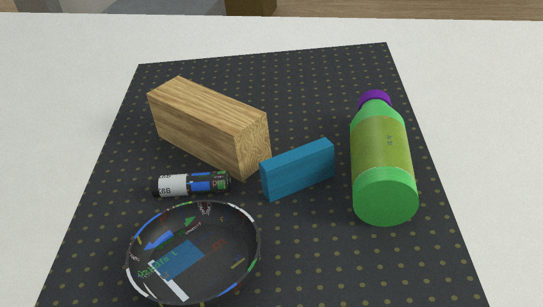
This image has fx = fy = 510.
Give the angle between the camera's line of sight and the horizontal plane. 38 deg
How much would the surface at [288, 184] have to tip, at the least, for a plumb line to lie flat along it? 0 deg
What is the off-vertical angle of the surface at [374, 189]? 0 deg
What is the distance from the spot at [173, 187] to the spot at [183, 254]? 68 mm
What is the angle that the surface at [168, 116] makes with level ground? 90 deg
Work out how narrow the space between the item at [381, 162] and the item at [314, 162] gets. 13 mm
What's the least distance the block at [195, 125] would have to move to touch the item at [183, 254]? 45 mm
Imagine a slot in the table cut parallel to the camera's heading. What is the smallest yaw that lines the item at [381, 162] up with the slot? 10 deg
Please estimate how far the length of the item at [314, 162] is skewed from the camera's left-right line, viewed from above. 26 deg
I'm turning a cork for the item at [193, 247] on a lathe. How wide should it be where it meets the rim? 91 mm
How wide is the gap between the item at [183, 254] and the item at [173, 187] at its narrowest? 25 mm
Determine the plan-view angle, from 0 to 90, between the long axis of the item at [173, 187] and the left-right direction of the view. 0 deg
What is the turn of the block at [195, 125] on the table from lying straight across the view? 42 deg
